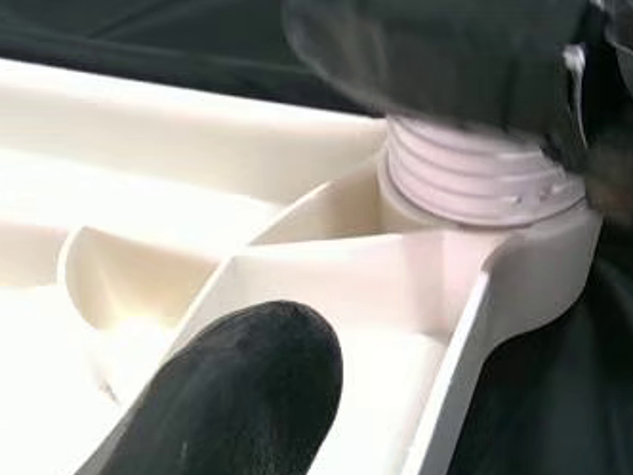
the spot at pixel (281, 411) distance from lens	8.1 cm
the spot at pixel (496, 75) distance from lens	11.1 cm
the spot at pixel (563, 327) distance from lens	16.6 cm
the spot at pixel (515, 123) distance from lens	11.5 cm
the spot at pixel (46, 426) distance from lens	16.8 cm
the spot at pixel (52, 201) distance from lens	21.3 cm
